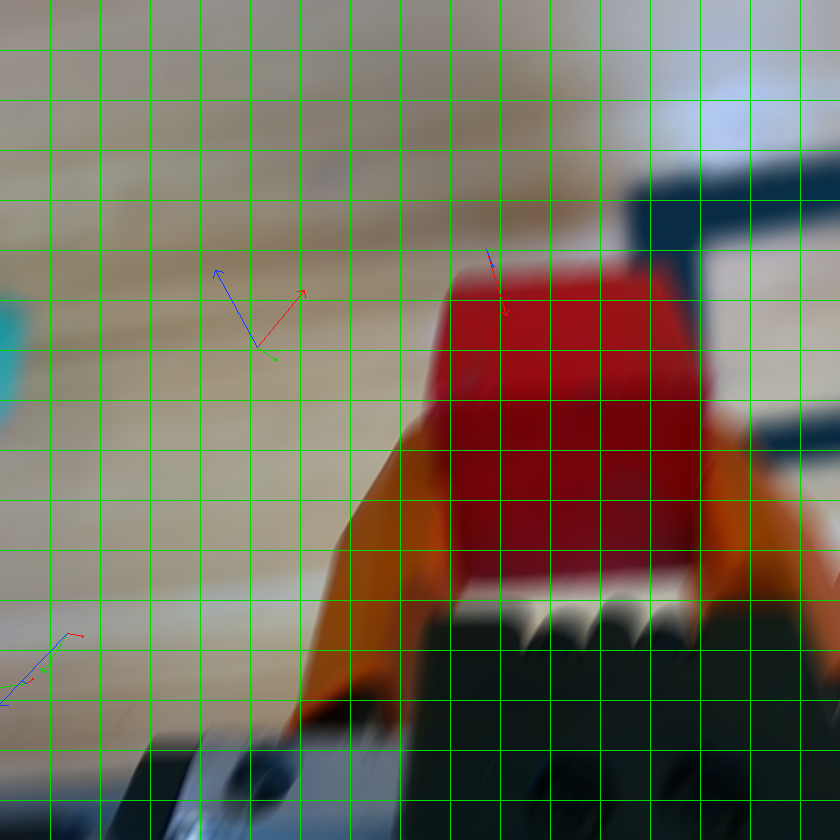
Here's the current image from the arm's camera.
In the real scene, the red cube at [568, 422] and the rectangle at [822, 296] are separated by 5 in, point to point.
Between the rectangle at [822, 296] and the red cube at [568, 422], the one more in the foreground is the red cube.
